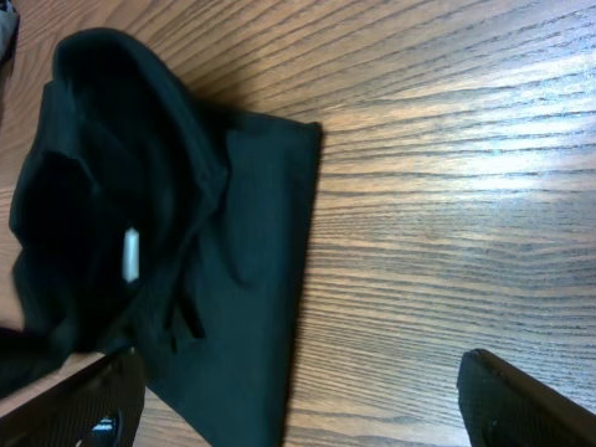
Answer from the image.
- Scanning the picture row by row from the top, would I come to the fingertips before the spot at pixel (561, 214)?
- No
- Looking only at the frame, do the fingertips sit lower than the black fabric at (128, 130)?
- Yes
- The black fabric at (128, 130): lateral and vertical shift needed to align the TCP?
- Left by 0.091m, up by 0.027m
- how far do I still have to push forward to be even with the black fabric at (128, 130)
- Roughly 0.139m
